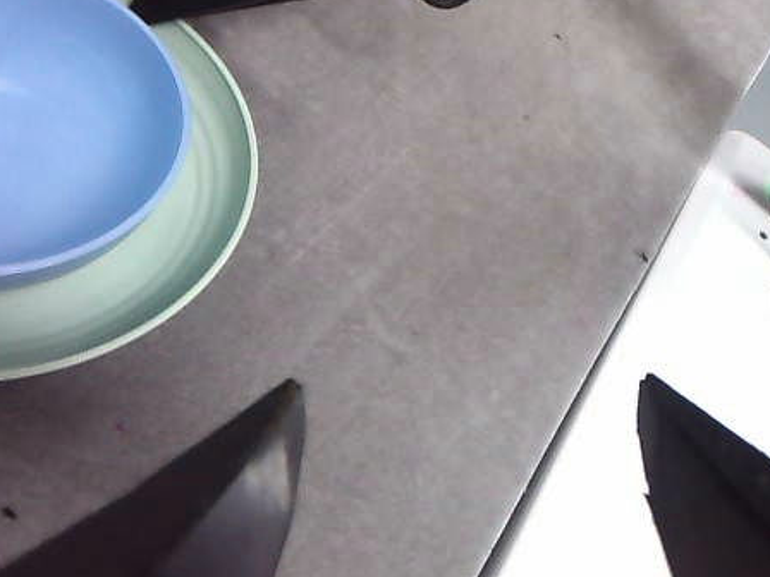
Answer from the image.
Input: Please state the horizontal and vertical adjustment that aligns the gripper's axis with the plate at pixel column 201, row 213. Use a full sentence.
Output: To center the plate at pixel column 201, row 213 on the tool axis, the gripper moves 11.7 centimeters to the left and 4.6 centimeters down.
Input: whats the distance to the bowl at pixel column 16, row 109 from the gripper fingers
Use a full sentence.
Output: The distance from the fingertips to the bowl is 28.1 centimeters.
